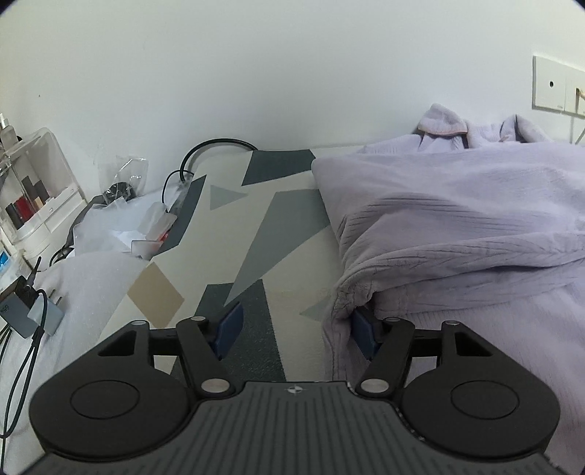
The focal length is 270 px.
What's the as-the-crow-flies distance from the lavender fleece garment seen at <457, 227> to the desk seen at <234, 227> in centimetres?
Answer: 22.3 cm
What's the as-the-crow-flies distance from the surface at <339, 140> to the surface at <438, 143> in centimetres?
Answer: 15.6 cm
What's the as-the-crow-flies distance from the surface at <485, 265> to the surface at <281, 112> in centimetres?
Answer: 34.5 cm
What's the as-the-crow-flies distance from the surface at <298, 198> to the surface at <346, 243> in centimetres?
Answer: 13.8 cm
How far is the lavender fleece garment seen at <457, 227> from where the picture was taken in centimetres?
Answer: 15.9 cm
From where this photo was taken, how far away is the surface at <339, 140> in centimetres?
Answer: 39.3 cm
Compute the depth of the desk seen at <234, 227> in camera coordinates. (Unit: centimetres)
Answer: 29.9 cm
